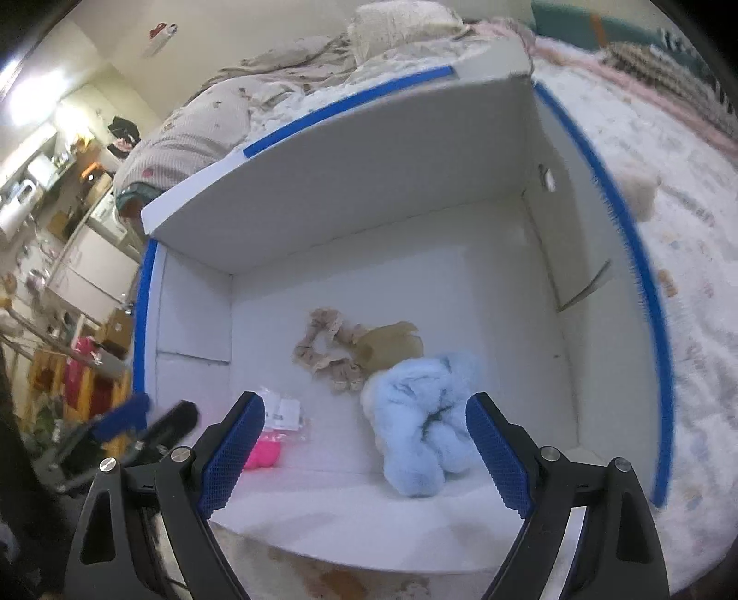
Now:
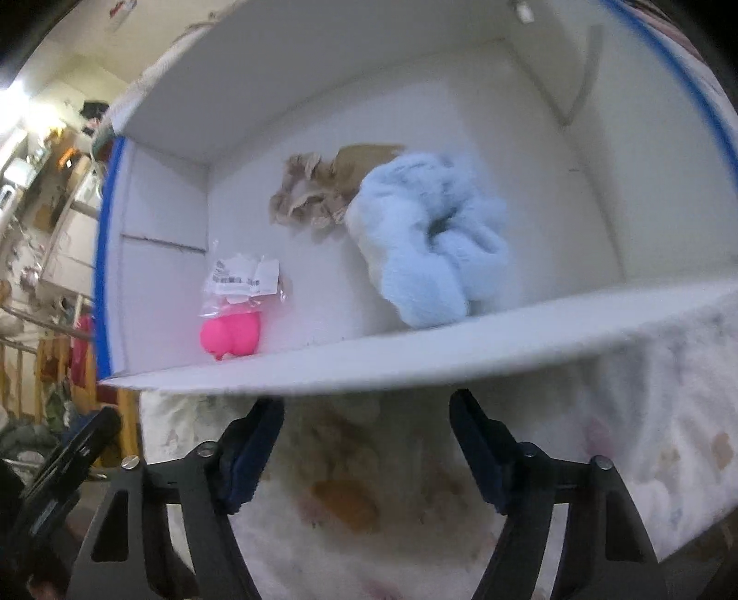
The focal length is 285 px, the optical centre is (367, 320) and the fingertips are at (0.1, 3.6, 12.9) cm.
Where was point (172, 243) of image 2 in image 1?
[200, 358]
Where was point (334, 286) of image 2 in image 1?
[346, 434]
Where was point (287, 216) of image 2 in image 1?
[309, 365]
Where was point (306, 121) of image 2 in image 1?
[330, 266]
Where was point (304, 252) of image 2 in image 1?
[322, 398]
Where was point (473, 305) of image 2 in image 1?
[450, 475]
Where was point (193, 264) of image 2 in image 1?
[218, 377]
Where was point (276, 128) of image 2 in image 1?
[302, 262]
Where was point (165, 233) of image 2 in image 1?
[194, 347]
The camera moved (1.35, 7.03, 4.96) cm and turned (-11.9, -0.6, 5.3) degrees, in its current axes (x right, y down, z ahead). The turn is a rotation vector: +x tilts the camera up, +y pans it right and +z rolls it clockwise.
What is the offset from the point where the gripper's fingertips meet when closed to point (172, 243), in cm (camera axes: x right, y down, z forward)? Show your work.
Match in image 1: (200, 358)
Lens distortion: too large to triangulate
Estimated depth ≈ 20.8 cm
Right of the camera ≈ -17.8 cm
Down from the camera ≈ -6.9 cm
Offset = (right, down, depth) - fingertips = (-17.8, -6.9, 20.8) - (0.1, 3.6, 12.9) = (-17.9, -10.5, 7.9) cm
Between the fingers? no
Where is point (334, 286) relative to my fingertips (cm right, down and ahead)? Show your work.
Match in image 1: (346, 434)
Lens distortion: too large to triangulate
Estimated depth ≈ 18.7 cm
Right of the camera = (x - centre x) · depth / focal length = (334 - 367) · 18.7 / 285 = -2.2 cm
Down from the camera = (y - centre y) · depth / focal length = (286 - 320) · 18.7 / 285 = -2.2 cm
Offset = (right, down, depth) - fingertips = (-2.2, -2.2, 18.7) - (0.1, 3.6, 12.9) = (-2.3, -5.8, 5.8) cm
Between the fingers? no
